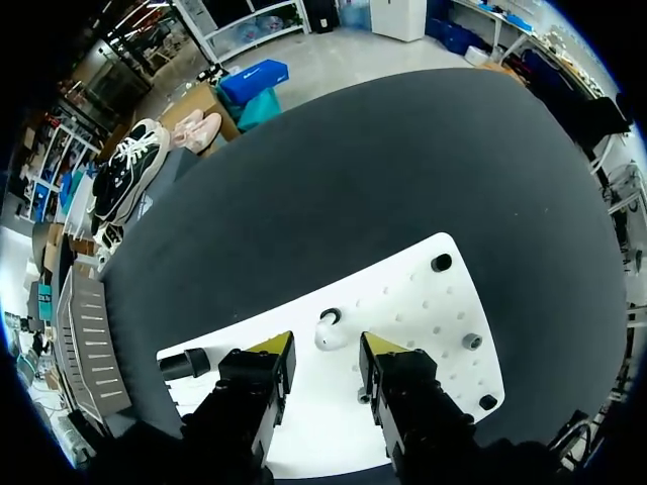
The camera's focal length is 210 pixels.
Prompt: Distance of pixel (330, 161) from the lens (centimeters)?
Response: Somewhere near 17.1 centimeters.

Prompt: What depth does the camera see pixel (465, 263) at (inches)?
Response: 5.3 inches.

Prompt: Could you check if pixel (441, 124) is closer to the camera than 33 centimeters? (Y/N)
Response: Y

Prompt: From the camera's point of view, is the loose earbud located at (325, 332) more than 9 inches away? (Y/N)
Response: N

